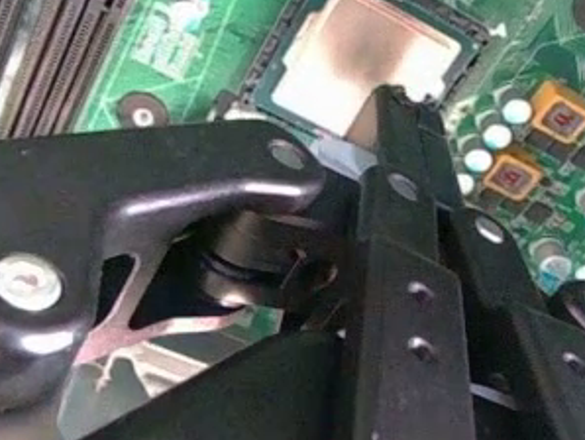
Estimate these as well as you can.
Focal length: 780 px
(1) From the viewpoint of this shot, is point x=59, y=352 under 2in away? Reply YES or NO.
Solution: NO.
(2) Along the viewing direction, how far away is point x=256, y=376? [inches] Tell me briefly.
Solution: 3.1in, roughly.
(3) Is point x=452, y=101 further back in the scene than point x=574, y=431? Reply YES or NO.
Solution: YES.
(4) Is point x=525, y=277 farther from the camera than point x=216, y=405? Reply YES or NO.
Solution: YES.
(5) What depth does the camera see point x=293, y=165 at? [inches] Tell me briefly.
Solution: 4.4in, roughly.
